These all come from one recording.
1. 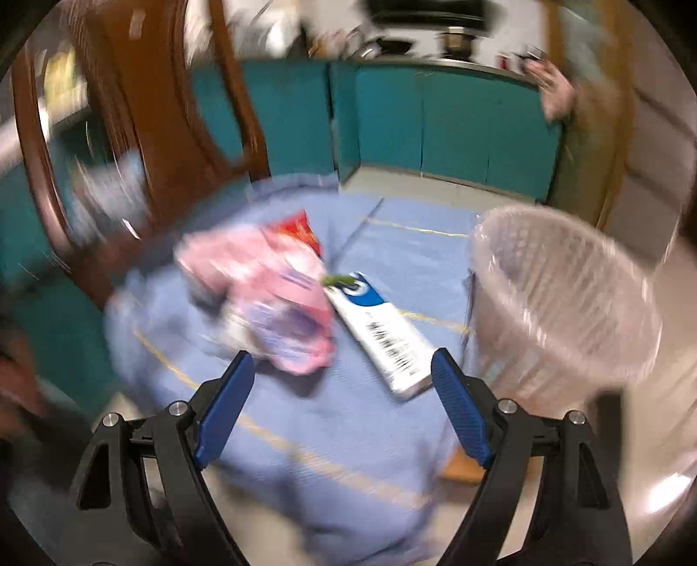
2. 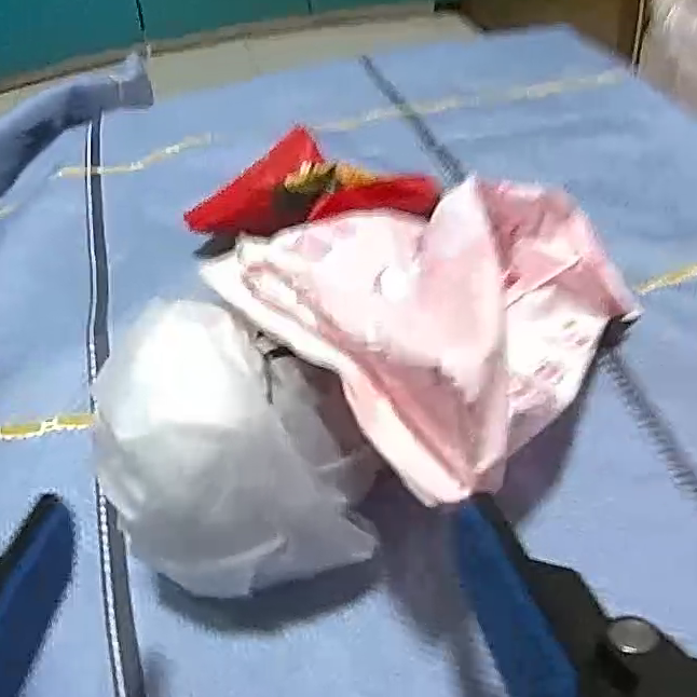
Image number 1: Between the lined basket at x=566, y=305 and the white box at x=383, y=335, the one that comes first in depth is the white box.
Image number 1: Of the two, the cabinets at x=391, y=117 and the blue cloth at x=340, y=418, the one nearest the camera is the blue cloth.
